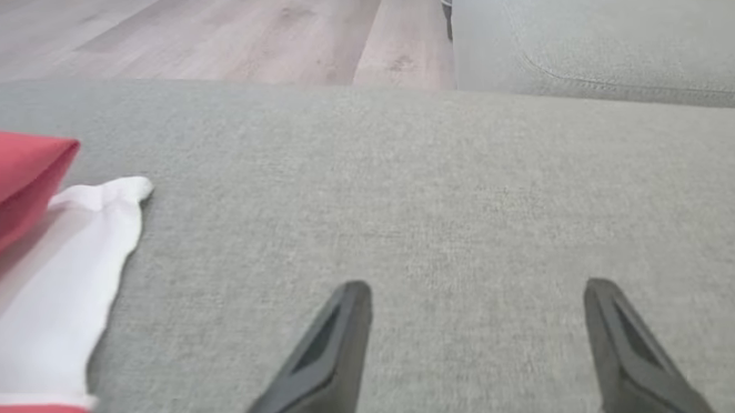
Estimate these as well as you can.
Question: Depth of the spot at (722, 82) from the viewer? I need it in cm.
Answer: 50.4 cm.

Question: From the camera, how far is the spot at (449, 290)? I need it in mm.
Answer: 187 mm.

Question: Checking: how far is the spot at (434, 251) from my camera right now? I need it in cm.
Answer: 20.6 cm.

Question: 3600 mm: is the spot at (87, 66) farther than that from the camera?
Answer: Nope.

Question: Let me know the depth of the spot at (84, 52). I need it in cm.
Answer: 157.1 cm.

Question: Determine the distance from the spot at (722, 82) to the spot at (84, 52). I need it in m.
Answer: 1.533 m.

